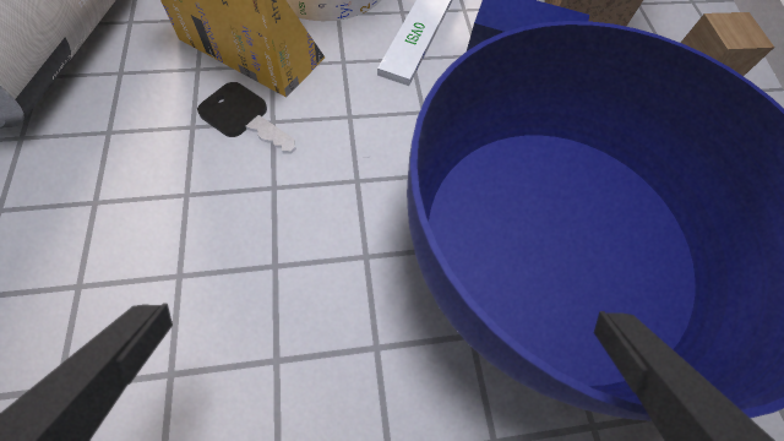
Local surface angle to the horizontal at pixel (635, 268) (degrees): 0°
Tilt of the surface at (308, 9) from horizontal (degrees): 85°
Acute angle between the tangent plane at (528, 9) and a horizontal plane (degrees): 0°
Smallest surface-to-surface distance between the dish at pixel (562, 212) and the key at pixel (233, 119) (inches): 2.3 in
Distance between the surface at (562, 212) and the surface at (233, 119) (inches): 5.9 in
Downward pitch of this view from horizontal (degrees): 63°
